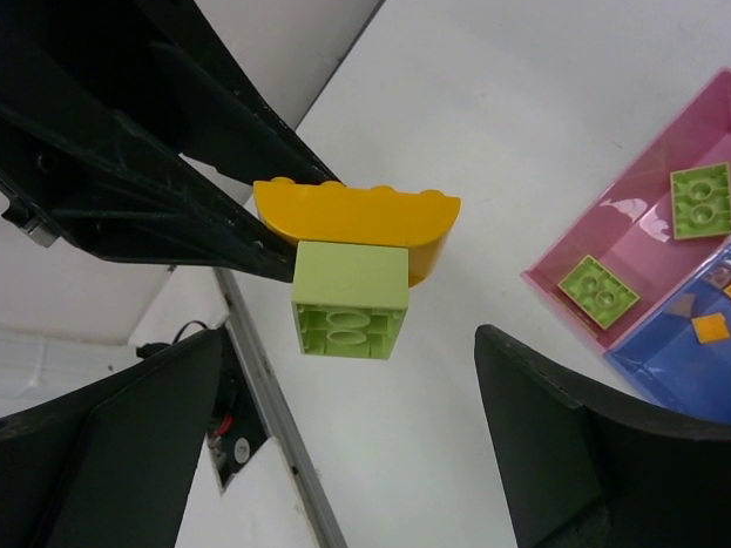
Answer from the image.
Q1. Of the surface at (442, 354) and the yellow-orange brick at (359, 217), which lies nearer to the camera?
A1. the yellow-orange brick at (359, 217)

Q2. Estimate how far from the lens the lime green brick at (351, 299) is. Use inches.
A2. around 5.0 inches

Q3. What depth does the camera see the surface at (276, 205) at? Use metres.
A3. around 0.137 metres

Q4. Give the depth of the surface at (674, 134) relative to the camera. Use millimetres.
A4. around 284 millimetres

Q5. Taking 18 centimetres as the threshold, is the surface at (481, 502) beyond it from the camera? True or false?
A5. true

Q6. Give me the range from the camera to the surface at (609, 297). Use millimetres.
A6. around 323 millimetres

